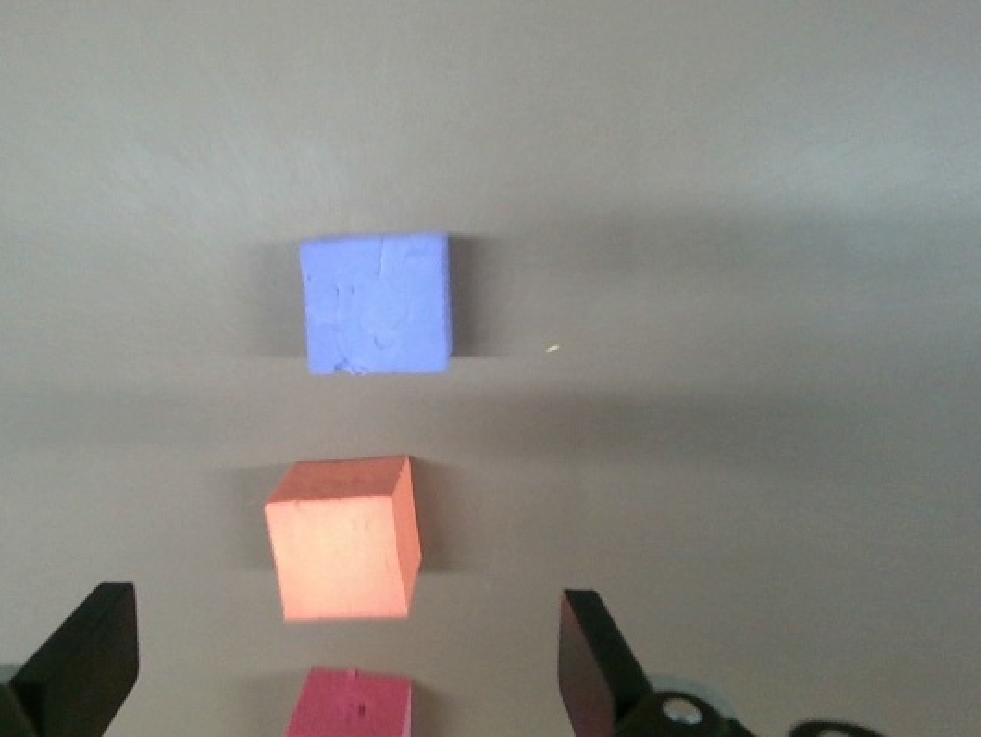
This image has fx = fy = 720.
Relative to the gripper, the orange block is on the left.
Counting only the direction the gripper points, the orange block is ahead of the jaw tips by 17.1cm.
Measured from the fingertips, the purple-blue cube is 17.0cm away.
